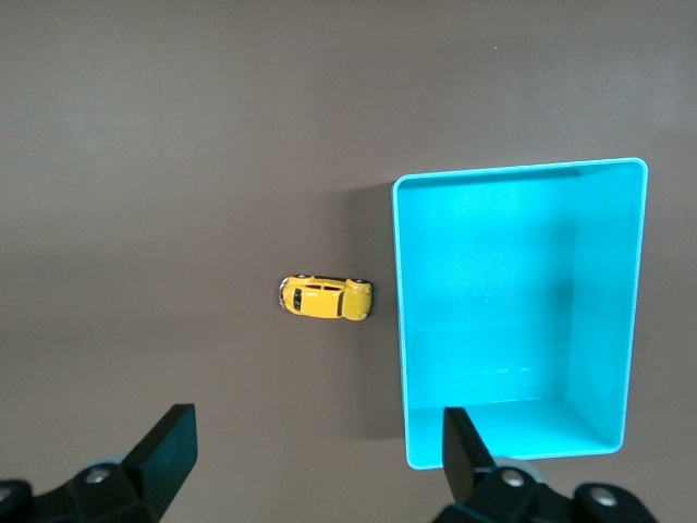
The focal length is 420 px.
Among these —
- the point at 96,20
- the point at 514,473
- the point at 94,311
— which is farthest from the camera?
the point at 94,311

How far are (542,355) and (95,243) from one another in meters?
0.571

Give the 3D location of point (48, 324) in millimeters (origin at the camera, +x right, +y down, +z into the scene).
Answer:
(-375, 75, 518)

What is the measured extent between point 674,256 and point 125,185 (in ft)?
2.180

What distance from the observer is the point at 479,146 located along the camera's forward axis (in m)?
0.481

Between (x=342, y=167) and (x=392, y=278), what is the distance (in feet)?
0.477

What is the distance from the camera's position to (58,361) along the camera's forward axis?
529 millimetres

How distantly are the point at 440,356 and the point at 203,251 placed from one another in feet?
1.058

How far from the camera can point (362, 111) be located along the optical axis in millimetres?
471

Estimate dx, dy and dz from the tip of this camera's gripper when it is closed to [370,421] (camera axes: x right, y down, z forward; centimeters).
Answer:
(3.7, 14.9, 39.2)

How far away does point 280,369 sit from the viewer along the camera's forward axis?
538 mm

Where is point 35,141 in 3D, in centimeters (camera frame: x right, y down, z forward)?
(-35.6, -13.8, 47.1)

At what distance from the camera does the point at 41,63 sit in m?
0.453

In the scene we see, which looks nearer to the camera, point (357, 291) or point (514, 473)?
point (514, 473)

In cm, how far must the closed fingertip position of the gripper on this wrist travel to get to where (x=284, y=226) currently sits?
35.6

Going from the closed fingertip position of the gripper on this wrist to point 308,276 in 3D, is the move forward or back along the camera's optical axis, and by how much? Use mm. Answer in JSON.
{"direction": "forward", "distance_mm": 345}

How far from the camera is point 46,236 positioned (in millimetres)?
494

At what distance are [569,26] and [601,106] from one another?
0.094 m

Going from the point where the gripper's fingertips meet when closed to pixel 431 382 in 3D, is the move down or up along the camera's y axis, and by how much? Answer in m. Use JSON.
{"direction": "down", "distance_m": 0.096}

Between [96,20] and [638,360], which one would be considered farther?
[638,360]

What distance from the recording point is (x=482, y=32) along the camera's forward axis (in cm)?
45.5

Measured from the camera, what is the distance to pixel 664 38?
460 millimetres

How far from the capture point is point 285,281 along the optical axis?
0.508 meters

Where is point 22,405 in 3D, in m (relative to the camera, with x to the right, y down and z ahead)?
(-0.426, 0.185, 0.541)

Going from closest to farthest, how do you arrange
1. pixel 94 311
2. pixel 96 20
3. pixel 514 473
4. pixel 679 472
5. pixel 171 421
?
pixel 514 473, pixel 171 421, pixel 96 20, pixel 94 311, pixel 679 472

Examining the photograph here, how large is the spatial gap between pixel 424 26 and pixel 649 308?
44.0 centimetres
